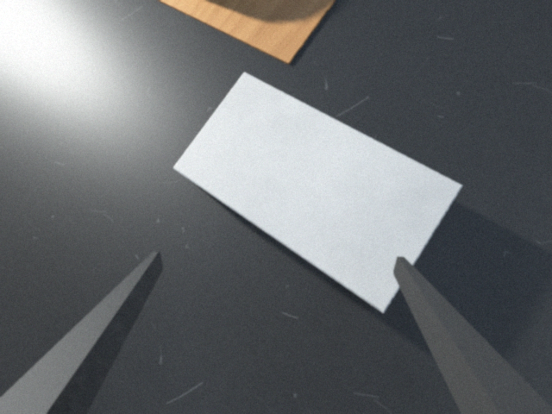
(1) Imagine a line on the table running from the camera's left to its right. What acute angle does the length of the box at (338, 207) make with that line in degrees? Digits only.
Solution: 35
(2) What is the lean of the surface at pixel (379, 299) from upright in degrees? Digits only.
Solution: 90
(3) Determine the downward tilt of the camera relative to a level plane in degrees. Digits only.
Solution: 74
